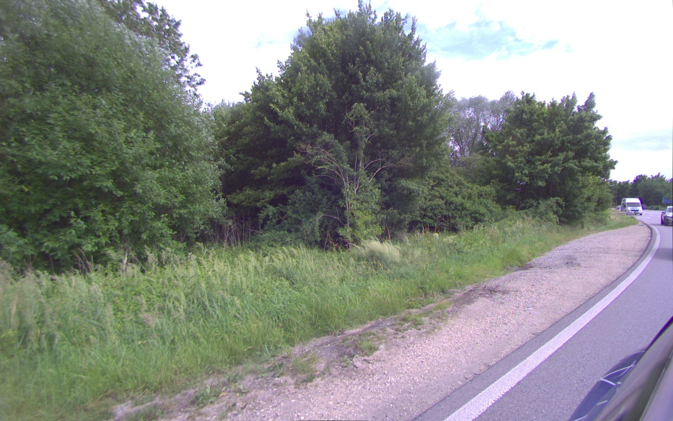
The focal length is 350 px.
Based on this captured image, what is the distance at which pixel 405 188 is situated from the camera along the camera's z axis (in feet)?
40.8

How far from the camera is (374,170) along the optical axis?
12.9 meters

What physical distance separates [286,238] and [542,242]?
11249 mm

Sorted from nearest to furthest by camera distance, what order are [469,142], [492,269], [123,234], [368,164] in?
1. [123,234]
2. [492,269]
3. [368,164]
4. [469,142]

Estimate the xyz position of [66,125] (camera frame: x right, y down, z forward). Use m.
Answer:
(-4.80, -1.40, 6.28)

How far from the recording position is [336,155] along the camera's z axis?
12.4 metres

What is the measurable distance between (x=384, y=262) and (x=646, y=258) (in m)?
8.43

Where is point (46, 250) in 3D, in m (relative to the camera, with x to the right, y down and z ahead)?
(-5.34, 0.78, 6.50)

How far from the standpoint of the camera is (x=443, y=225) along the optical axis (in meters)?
19.3

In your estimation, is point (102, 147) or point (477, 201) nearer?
point (102, 147)

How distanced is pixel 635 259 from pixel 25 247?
50.5ft

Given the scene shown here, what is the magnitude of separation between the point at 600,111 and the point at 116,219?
1174 inches

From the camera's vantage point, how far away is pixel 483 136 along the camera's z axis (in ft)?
130

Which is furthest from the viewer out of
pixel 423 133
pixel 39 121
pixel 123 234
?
pixel 423 133

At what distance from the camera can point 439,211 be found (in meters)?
19.0

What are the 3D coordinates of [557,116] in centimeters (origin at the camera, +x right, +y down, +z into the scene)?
(1598, -610, 2463)

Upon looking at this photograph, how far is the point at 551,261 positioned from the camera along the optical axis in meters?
11.0

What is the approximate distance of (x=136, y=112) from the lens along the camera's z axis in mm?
7687

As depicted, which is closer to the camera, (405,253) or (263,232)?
(405,253)

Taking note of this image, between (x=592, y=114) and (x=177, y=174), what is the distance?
26925 mm

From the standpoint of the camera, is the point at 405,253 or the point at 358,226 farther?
the point at 358,226

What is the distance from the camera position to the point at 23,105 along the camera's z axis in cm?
605

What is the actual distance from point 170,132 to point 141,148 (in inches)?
56.3
